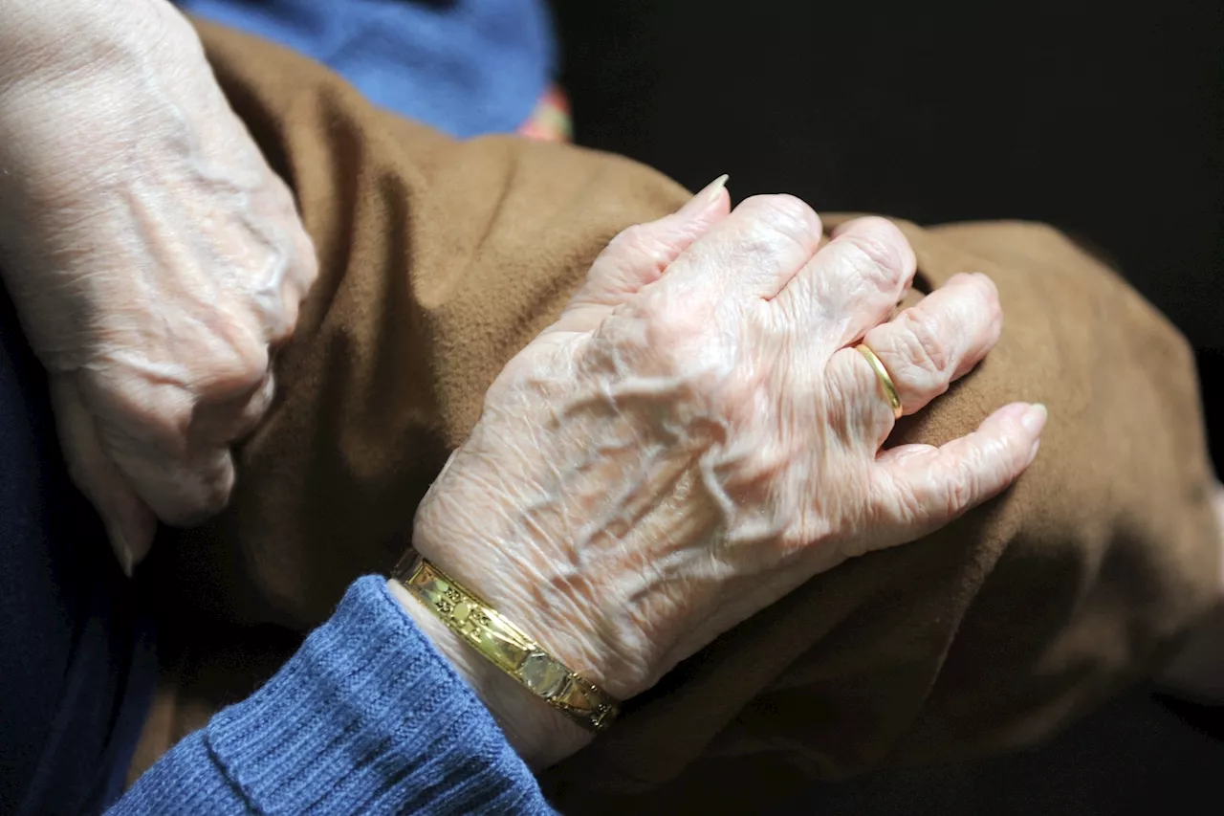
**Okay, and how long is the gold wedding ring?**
2.0 centimetres.

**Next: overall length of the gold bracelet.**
6.3 centimetres.

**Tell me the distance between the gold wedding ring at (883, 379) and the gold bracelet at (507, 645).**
10.9 centimetres.

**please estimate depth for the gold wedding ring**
32.0 centimetres.

